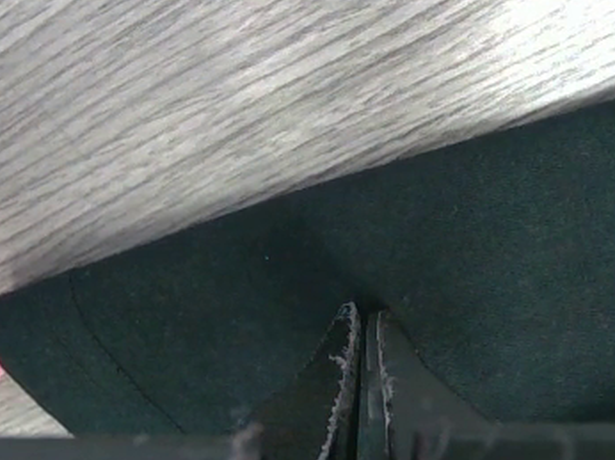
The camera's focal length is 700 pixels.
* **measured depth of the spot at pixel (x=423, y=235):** 14 cm
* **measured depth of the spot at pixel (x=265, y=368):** 16 cm
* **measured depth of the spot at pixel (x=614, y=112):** 12 cm
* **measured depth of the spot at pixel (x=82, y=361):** 16 cm
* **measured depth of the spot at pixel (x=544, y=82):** 13 cm
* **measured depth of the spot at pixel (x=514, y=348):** 15 cm
